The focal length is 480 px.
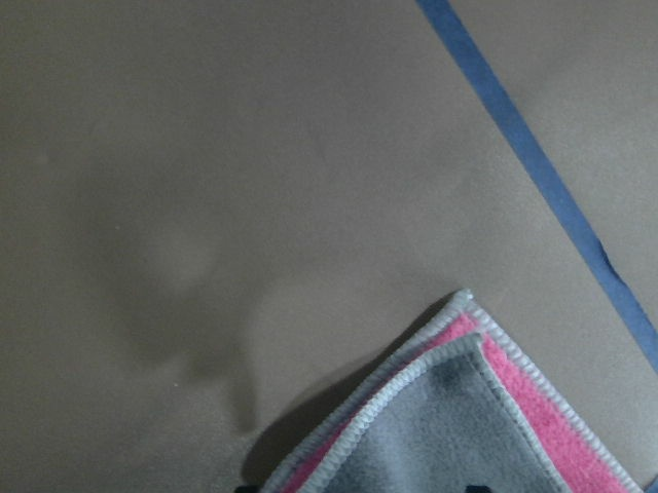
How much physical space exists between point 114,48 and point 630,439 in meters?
0.259

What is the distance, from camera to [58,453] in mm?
165

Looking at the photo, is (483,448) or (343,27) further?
(483,448)

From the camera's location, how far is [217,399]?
0.571 feet

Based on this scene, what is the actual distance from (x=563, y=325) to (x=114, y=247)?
0.579ft

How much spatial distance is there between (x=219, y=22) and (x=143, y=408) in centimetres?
13.5

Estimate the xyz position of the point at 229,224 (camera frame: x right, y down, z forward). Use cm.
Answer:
(-3.5, -0.9, 16.7)

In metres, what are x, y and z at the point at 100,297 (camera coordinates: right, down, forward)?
(-0.078, 0.016, 0.162)

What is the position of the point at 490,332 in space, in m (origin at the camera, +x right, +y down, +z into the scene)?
(0.064, 0.033, 0.190)

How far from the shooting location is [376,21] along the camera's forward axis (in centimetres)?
16.8

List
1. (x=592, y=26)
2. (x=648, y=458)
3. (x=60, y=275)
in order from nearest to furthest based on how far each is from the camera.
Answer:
1. (x=60, y=275)
2. (x=592, y=26)
3. (x=648, y=458)

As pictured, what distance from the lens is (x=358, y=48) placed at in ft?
0.552

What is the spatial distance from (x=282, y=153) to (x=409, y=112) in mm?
49

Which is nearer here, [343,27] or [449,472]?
[343,27]

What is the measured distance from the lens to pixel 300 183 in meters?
0.170

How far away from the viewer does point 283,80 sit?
0.165 m

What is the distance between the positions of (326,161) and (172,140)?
0.053 meters

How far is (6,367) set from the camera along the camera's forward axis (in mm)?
159

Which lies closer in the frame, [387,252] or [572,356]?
[387,252]

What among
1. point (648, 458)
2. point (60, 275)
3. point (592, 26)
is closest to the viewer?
point (60, 275)

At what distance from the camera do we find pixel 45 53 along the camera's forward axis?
0.492 feet

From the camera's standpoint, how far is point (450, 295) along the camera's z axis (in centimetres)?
18.7

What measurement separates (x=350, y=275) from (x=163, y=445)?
3.58 inches
